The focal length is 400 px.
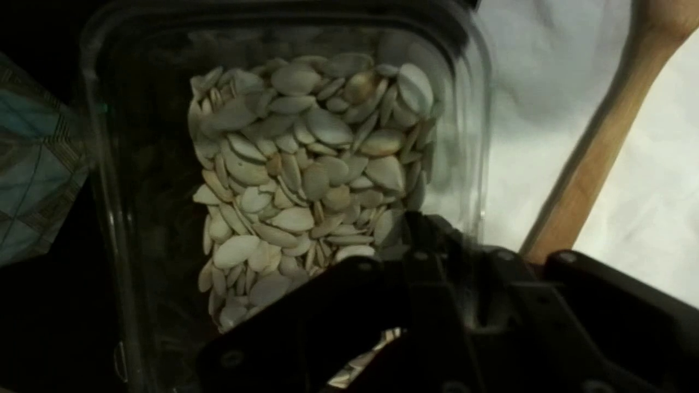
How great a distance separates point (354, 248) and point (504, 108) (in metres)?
0.11

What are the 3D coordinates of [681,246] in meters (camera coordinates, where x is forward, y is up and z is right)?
(0.211, -0.026, 0.174)

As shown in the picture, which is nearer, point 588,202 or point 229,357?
point 229,357

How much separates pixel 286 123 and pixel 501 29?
4.68 inches

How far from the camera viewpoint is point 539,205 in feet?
0.72

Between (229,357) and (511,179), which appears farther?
(511,179)

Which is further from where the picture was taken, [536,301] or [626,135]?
[626,135]

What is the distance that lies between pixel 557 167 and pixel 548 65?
0.05 m

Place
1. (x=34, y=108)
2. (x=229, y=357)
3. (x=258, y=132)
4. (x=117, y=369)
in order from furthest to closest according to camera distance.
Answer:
1. (x=117, y=369)
2. (x=34, y=108)
3. (x=258, y=132)
4. (x=229, y=357)

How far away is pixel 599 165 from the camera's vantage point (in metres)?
0.21

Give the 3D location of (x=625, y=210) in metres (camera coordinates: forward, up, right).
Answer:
(0.213, -0.007, 0.146)

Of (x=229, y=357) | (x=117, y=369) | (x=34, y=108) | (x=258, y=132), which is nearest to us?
(x=229, y=357)

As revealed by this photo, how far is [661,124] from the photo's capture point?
7.94 inches

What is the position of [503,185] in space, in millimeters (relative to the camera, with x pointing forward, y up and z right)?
(220, 7, 83)

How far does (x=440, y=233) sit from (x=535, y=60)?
0.12 metres

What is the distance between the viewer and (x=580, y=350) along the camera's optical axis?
7.9 centimetres

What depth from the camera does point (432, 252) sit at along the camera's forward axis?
0.13 m

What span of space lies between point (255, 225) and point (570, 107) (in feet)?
0.56

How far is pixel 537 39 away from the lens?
202 mm

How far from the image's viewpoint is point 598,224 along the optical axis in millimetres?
217

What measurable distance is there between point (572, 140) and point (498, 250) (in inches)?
4.47

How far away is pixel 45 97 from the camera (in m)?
0.27

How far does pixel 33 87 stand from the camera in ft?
0.87
